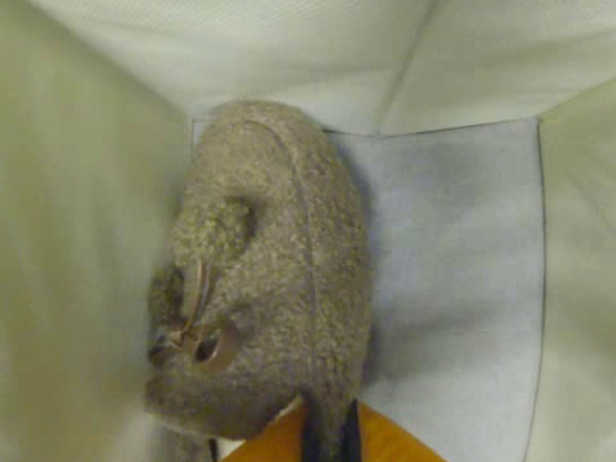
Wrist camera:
Checking: how far is the spot at x=499, y=279 from my camera right now in mm? Number only.

200

What depth does the camera see the spot at x=473, y=86 at in mm? Number only.

138

The spot at x=493, y=16 — depth in mm? Number only.

84

Report the depth value at the spot at x=615, y=47. Use mm. Number only.

89

From this vantage point, how far off is the spot at x=100, y=234 in mm? Number only.

124

Has the spot at x=363, y=173 got more than 110 mm of space between it and the camera?

Yep

